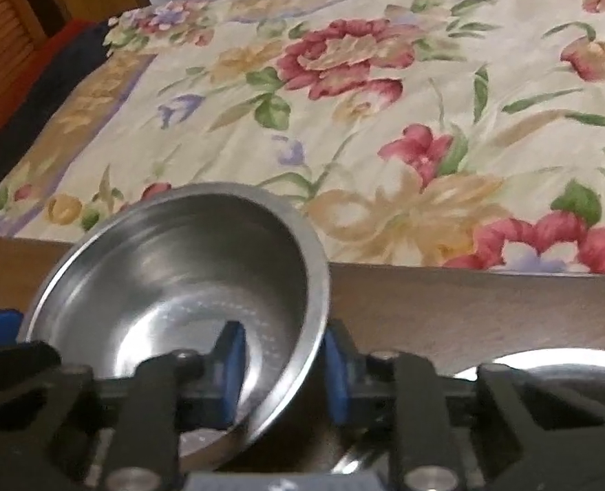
1. Is the spot at (29, 236) or the spot at (495, 259) the nearer one?
the spot at (495, 259)
2. The spot at (397, 307) or the spot at (597, 146): which one is nearer the camera?
the spot at (397, 307)
3. How far from the spot at (597, 146) is the spot at (29, 236)?
approx. 0.839m
4. How far away from the viewer does the spot at (572, 113) sit?
approx. 0.602m
5. Which one is deeper in the image, the spot at (124, 80) or the spot at (20, 395)?
the spot at (124, 80)
